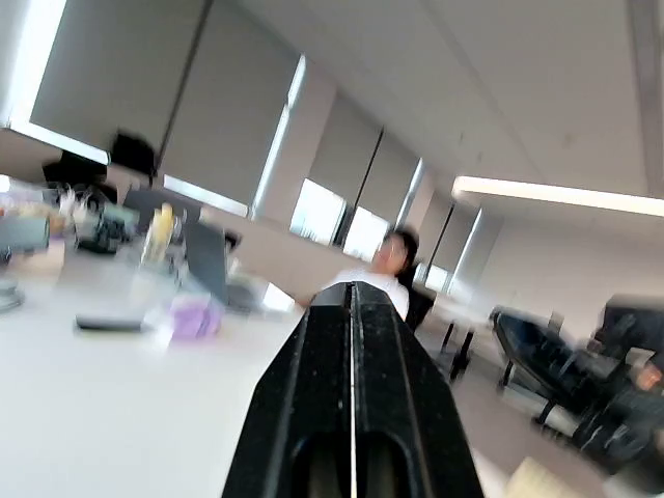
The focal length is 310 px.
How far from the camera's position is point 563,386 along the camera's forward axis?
0.182m

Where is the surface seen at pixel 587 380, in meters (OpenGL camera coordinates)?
(0.140, -0.063, -0.180)

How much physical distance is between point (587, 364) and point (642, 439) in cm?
5.1

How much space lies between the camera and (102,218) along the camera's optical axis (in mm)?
1188

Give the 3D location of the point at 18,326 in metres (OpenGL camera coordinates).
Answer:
(-0.519, -0.090, -0.497)

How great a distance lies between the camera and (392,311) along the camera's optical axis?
7.6 cm

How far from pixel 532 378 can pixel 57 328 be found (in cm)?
69.5

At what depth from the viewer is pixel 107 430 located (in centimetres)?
37.7

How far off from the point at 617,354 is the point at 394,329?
194mm

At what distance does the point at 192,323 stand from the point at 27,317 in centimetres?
25.7

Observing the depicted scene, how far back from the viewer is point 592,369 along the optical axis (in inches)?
7.16

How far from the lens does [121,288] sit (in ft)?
2.613

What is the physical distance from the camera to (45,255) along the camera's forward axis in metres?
0.735

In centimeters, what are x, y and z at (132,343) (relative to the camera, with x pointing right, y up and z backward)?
(-38.8, -13.6, -58.0)

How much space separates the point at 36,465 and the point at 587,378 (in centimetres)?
47.6

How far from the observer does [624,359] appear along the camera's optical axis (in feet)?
0.602

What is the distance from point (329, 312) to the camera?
0.238ft

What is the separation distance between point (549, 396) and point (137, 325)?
718 millimetres
